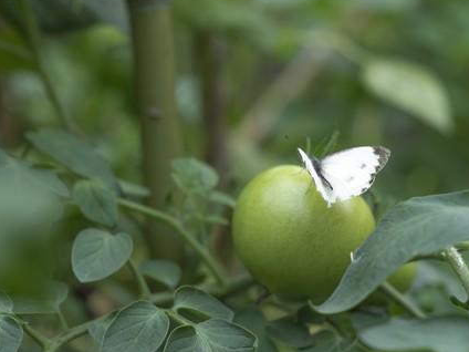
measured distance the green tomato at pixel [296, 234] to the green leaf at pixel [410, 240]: 3 in
